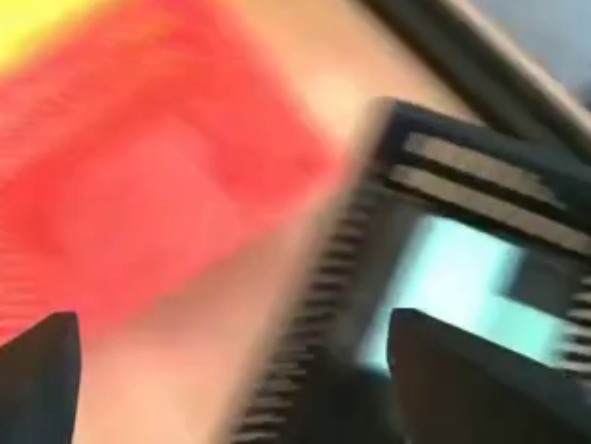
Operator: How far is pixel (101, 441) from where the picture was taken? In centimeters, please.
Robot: ~25.7 cm
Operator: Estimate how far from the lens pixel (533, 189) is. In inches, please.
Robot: ~10.1 in
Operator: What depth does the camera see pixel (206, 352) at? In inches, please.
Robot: ~10.6 in
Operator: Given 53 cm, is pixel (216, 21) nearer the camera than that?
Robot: yes
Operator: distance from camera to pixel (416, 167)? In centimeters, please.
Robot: ~26.1 cm
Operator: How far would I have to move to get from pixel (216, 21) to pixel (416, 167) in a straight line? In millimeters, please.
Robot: ~105 mm
